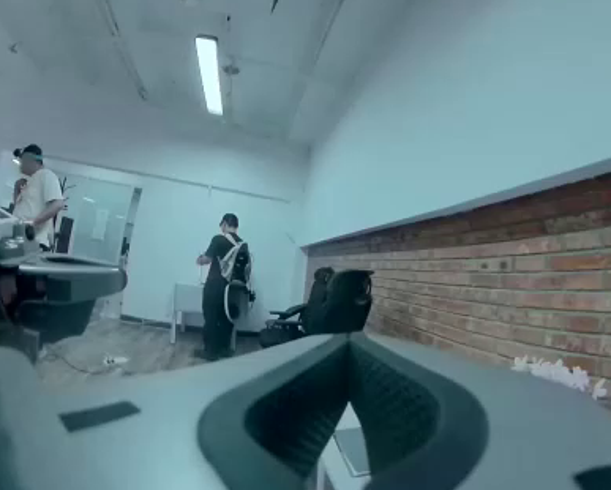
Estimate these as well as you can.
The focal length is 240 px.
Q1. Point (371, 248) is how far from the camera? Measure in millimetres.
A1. About 1735 mm.

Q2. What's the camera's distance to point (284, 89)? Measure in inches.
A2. About 108.0 in.

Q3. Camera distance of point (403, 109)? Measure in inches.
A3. About 47.8 in.

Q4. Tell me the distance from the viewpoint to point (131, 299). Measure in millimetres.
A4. About 3355 mm.

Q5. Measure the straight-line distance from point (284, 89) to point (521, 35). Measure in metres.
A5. About 2.867 m.

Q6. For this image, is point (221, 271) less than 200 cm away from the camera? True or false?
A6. False.

